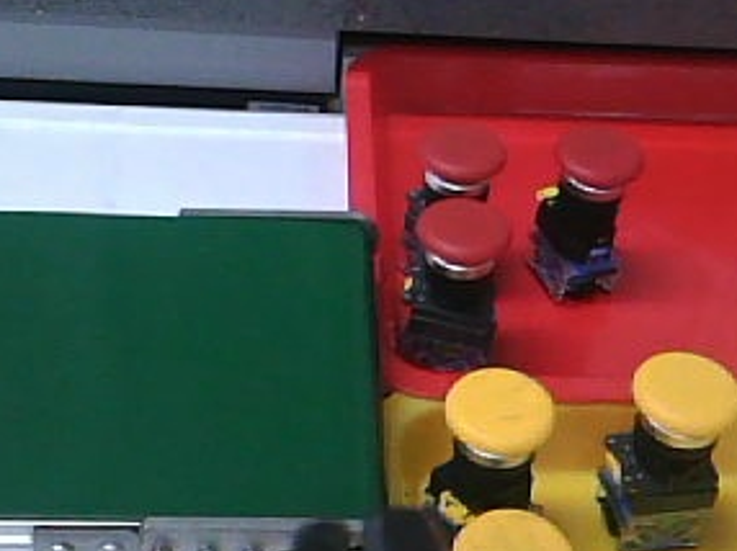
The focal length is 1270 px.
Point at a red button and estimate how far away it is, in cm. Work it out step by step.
Location: (462, 233)
Opposite edges: (416, 233), (508, 233)
Apparent size = 508 - 416 = 92 px
True size ≈ 3.6 cm
Depth = focal length × true size / apparent size = 1270 × 3.6 / 92 = 49.7 cm
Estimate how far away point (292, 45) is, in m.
0.660
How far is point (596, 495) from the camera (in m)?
0.495
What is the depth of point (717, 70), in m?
0.665
